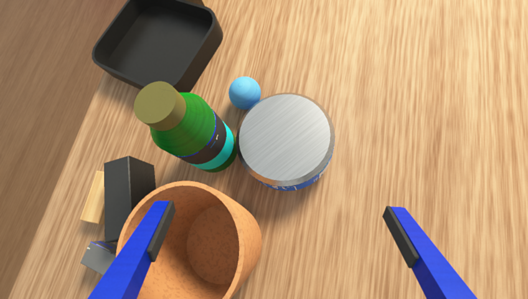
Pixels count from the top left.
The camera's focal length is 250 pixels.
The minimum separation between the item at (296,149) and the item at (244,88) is 0.3 inches.
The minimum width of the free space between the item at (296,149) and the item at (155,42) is 3.5 inches.
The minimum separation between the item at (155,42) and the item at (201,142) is 2.0 inches.
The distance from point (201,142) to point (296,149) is 3.0 inches.
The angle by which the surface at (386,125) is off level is 0 deg.
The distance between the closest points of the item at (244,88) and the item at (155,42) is 2.1 inches.
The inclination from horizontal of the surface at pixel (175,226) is 85 deg.
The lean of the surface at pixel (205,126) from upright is 28 deg.
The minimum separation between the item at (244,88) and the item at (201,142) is 0.8 inches.
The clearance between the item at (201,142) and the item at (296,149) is 0.3 inches.
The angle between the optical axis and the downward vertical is 20 deg.
